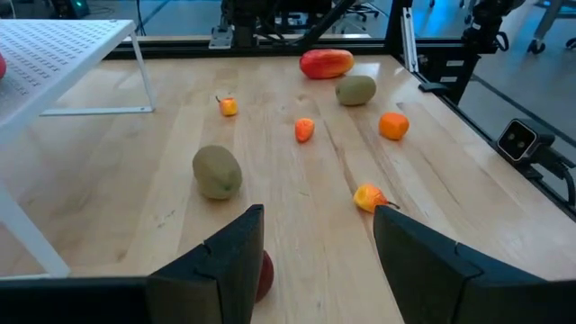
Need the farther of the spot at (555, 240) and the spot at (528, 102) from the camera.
The spot at (528, 102).
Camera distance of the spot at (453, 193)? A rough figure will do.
342 millimetres.
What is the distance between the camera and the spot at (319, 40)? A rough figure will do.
732 millimetres.
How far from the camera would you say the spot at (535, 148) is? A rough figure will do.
359 millimetres.
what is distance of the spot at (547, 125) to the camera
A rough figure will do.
2150 millimetres.
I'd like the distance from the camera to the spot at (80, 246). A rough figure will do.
276 millimetres.
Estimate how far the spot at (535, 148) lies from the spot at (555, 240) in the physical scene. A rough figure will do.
124 millimetres.
